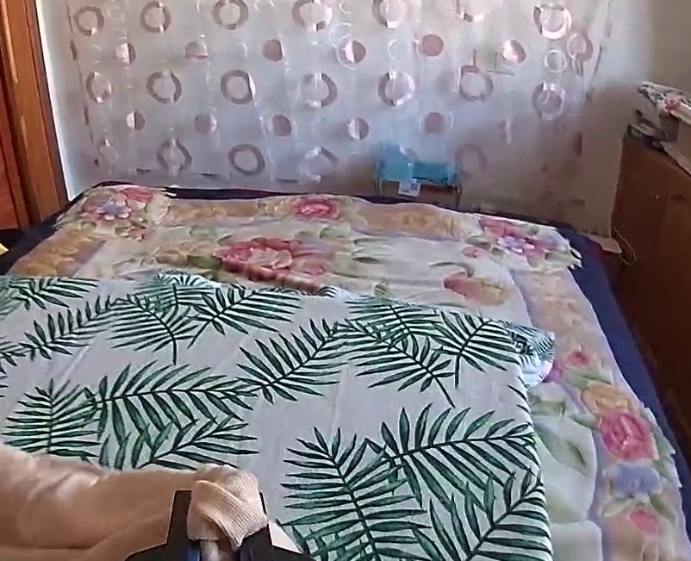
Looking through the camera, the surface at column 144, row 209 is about 139.5cm away.
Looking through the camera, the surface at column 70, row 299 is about 45.2cm away.
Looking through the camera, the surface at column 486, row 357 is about 40.0cm away.
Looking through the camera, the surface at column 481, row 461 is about 30.4cm away.
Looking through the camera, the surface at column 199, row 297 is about 45.5cm away.
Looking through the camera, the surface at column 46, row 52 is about 194.2cm away.
